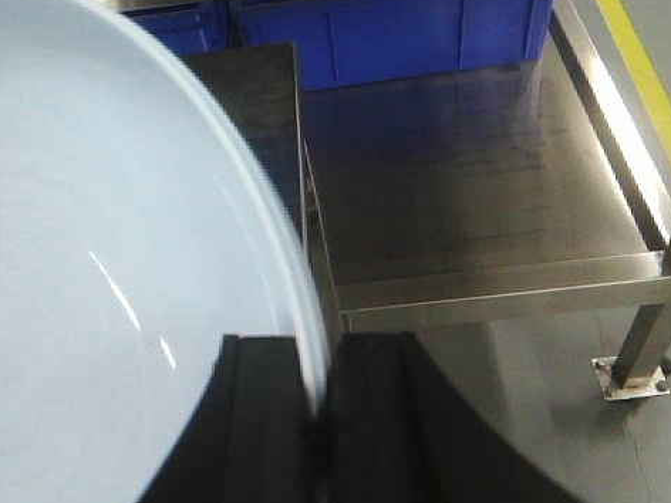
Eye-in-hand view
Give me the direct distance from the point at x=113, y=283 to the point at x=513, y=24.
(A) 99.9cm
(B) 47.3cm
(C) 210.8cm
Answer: (A) 99.9cm
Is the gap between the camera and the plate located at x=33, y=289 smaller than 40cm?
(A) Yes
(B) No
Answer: (A) Yes
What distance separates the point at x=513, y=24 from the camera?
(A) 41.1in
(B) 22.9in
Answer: (A) 41.1in
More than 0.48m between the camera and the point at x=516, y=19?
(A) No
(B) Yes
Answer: (B) Yes
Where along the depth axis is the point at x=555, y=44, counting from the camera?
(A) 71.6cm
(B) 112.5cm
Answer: (B) 112.5cm
